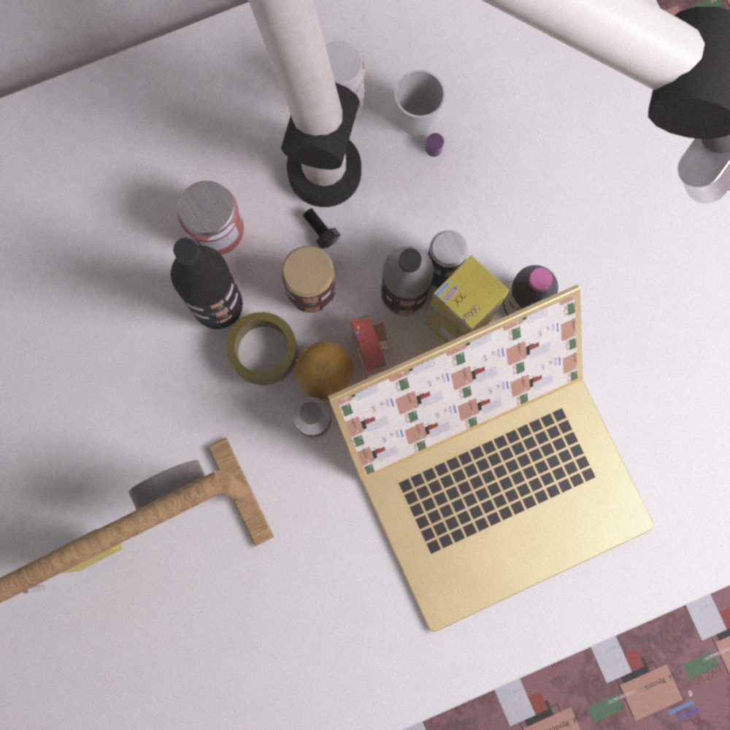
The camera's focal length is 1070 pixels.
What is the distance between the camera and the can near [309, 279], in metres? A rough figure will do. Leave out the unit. 1.5
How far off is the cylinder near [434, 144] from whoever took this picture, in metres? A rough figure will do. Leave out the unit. 1.6
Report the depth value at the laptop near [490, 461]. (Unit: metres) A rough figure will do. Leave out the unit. 1.5
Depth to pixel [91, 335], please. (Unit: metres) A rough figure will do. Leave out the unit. 1.6
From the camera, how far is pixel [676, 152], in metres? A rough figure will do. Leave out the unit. 1.6
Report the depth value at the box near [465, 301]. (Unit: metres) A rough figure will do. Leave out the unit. 1.4
